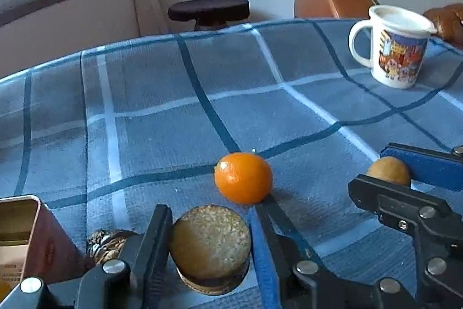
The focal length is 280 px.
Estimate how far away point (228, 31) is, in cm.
36.6
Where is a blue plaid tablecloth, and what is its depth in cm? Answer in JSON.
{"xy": [159, 99], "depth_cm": 30.6}
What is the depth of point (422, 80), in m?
0.320
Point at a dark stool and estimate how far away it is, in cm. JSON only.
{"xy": [209, 10], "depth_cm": 183.1}
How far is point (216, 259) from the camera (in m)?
0.101
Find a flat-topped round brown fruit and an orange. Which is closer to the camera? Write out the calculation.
Flat-topped round brown fruit: pixel (210, 249), depth ≈ 10.4 cm
Orange: pixel (242, 177), depth ≈ 18.2 cm
Depths: 10.4 < 18.2
Closer: flat-topped round brown fruit
